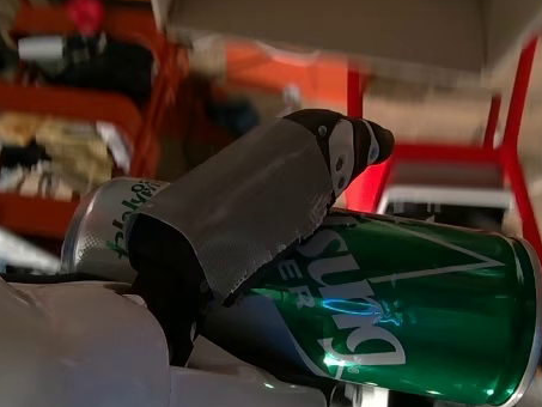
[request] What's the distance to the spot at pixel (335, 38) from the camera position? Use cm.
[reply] Somewhere near 32.4 cm.
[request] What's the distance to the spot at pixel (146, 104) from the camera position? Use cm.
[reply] Somewhere near 122.4 cm.
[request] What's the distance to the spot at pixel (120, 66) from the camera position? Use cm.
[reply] Somewhere near 120.0 cm.
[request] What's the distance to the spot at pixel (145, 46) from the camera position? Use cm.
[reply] Somewhere near 120.3 cm.
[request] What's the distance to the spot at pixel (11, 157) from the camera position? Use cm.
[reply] Somewhere near 125.2 cm.
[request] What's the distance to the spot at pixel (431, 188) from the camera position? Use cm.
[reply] Somewhere near 107.8 cm.
